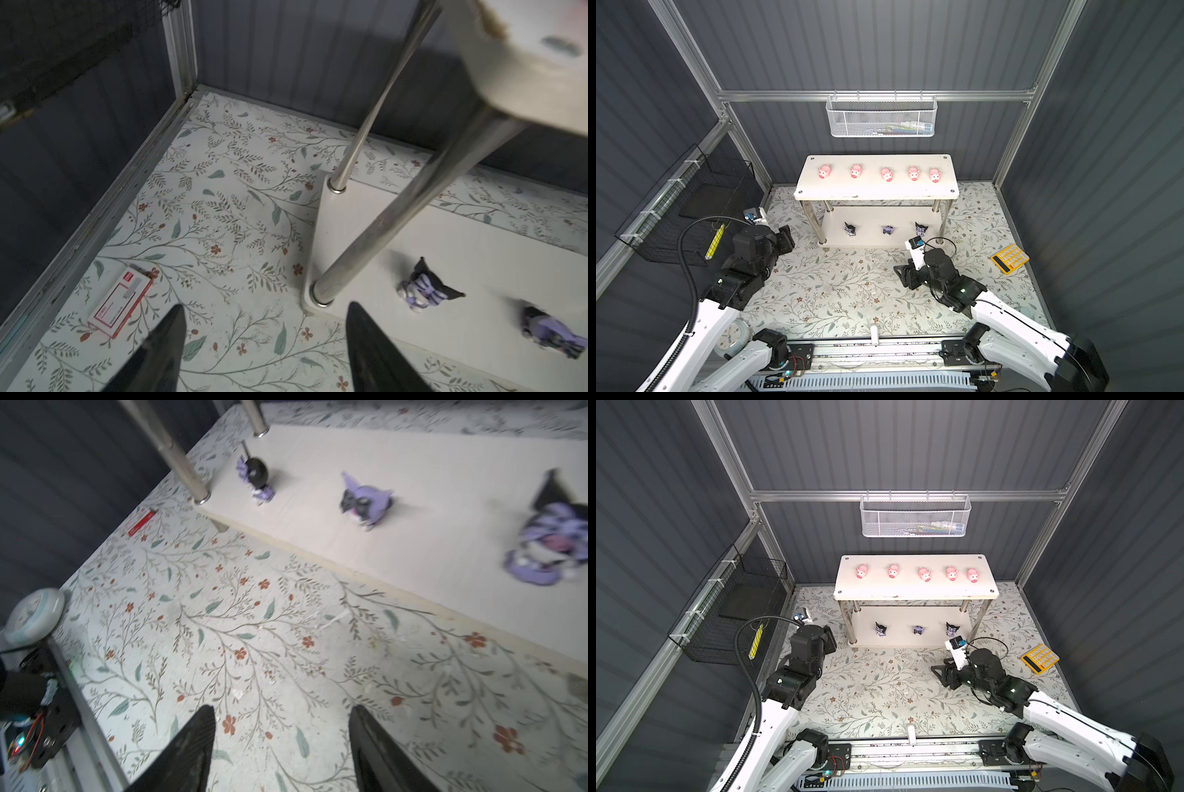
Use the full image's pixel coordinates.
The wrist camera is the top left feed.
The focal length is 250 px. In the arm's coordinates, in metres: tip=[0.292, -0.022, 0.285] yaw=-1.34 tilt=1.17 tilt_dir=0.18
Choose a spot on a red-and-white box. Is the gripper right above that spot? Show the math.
Red-and-white box: at (121, 306)
Where the gripper would land: (238, 377)
Gap right in the image ≈ -0.151 m
Gap up in the image ≈ 0.067 m
Image right, in the arm's axes = (cos(yaw), sin(yaw)) = (cos(-1.34), sin(-1.34)) = (0.229, -0.973)
Image up, in the arm's axes = (-sin(yaw), cos(yaw)) = (0.973, 0.229)
Move = gap right · image right + gap up · image up = -0.151 · (0.229, -0.973) + 0.067 · (0.973, 0.229) = (0.031, 0.162) m
New position = tip + move = (0.292, -0.022) + (0.031, 0.162) = (0.323, 0.140) m
Distance to move = √(0.031² + 0.162²) = 0.165 m
Lined up (within 0.02 m)? 0.165 ≥ 0.02, so no
